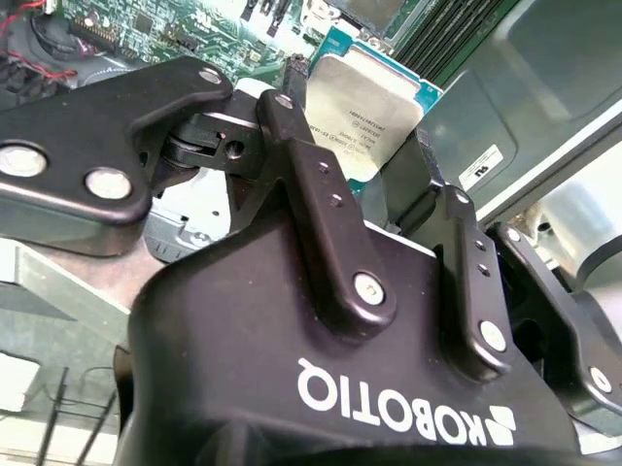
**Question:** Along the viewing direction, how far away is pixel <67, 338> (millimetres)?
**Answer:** 2251 millimetres

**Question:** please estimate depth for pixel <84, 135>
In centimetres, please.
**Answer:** 6.4 centimetres

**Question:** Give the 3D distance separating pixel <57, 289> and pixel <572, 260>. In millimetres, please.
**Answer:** 423 millimetres

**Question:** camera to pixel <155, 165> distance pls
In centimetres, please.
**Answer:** 8.9 centimetres

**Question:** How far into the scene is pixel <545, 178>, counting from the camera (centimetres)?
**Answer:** 19.1 centimetres

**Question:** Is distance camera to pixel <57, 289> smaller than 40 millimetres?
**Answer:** no

